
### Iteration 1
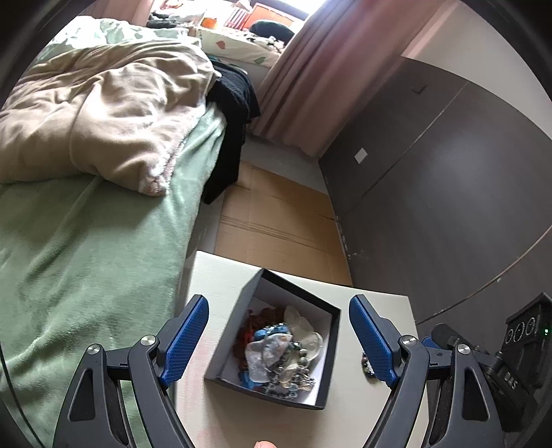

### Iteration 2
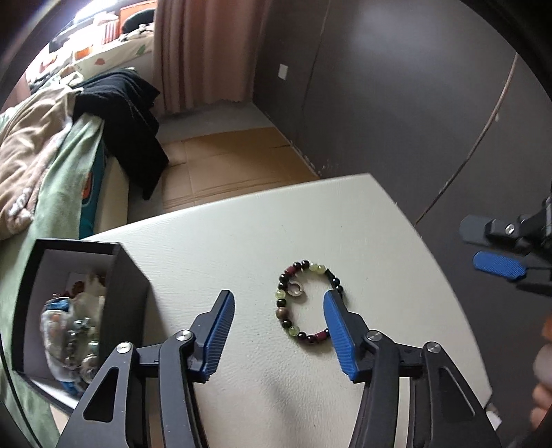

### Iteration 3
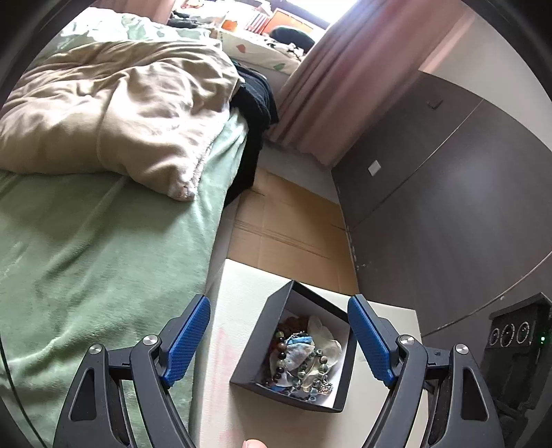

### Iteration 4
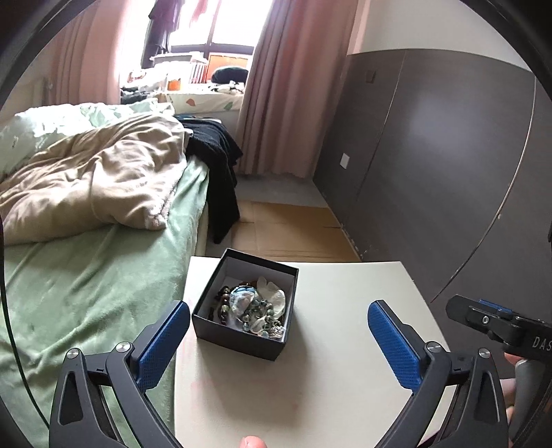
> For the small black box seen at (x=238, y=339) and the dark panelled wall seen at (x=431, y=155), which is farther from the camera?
The dark panelled wall
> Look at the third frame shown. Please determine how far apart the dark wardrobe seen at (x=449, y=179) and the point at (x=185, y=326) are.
Roughly 104.8 cm
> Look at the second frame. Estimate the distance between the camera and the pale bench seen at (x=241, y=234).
Roughly 18.6 cm
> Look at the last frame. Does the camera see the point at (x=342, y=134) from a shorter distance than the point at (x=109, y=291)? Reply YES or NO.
NO
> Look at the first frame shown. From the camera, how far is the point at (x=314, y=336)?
Roughly 20.5 cm
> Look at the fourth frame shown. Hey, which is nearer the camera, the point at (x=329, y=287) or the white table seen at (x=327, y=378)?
The white table seen at (x=327, y=378)
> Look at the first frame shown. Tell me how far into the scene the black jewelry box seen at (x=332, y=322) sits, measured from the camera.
Roughly 21.4 cm
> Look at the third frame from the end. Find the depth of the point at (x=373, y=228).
Roughly 21.2 cm
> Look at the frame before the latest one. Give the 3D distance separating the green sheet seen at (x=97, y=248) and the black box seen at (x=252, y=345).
Roughly 19.8 cm
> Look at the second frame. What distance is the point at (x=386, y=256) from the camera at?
Roughly 19.5 cm
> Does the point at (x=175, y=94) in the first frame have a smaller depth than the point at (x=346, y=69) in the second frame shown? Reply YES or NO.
YES
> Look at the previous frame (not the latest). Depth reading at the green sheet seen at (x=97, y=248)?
Roughly 17.1 cm
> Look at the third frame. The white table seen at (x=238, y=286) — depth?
Roughly 24.2 cm
